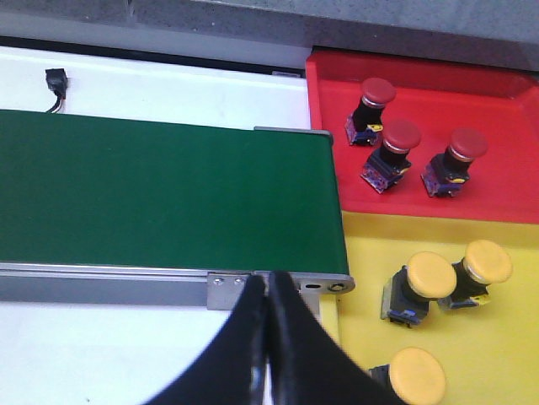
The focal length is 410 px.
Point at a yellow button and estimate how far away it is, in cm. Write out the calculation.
Position in the image: (416, 373)
Opposite edges: (389, 375), (445, 375)
Apparent size = 445 − 389 = 56 px
Actual size ≈ 3.7 cm
Depth = focal length × actual size ÷ apparent size = 410 × 3.7 ÷ 56 = 27.1 cm
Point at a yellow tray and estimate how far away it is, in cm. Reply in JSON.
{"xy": [485, 346], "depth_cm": 36.7}
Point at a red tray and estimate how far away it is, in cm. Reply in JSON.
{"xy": [442, 96], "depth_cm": 56.8}
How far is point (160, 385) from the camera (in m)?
0.322
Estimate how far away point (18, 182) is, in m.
0.330
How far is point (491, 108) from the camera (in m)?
0.566
